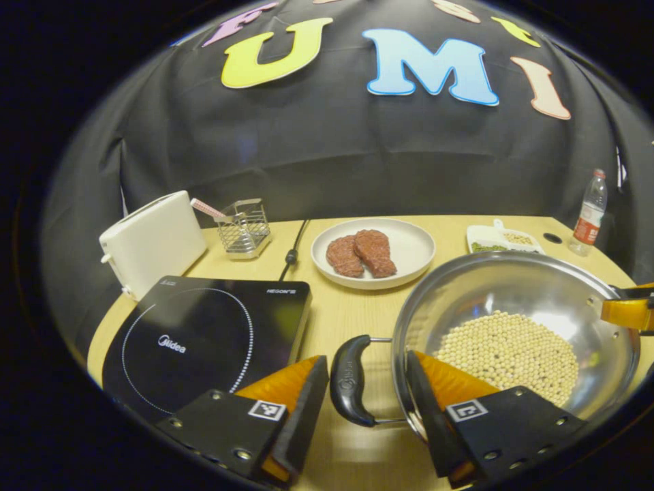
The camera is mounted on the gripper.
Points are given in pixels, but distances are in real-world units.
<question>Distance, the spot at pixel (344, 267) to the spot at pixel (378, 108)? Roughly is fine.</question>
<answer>45 cm</answer>
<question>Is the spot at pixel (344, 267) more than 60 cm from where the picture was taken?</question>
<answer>No</answer>
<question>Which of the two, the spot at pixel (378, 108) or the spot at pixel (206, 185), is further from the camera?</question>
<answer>The spot at pixel (206, 185)</answer>
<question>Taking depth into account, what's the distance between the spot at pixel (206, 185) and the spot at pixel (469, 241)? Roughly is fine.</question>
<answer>73 cm</answer>
